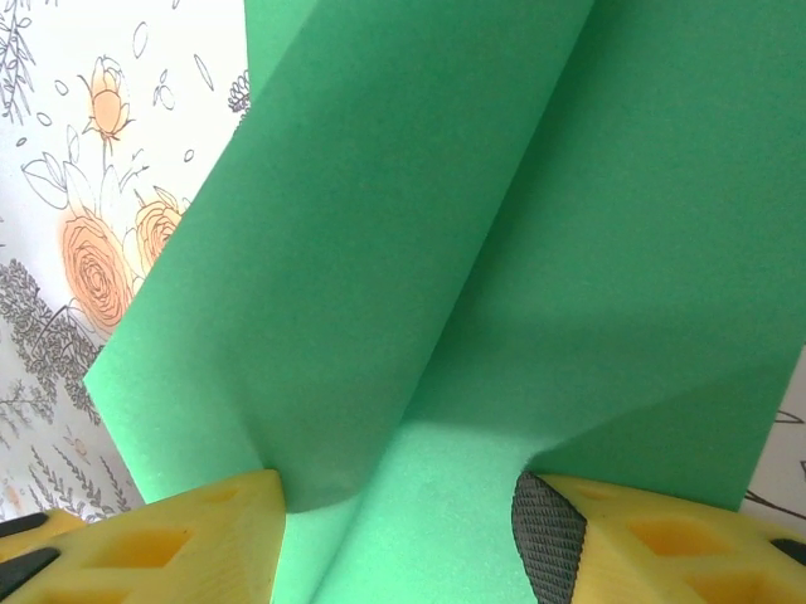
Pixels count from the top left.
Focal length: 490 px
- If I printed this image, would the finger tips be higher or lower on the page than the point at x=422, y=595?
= higher
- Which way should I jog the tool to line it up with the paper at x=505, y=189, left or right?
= right
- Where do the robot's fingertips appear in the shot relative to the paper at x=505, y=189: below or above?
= below
